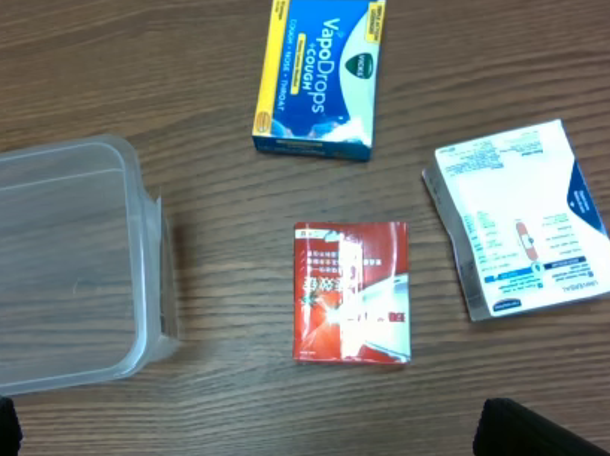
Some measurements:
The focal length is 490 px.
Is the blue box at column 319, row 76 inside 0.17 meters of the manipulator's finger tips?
No.
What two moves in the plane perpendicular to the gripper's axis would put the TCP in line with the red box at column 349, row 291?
Right: 0.066 meters; down: 0.075 meters.
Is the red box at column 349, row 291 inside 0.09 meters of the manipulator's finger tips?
No.
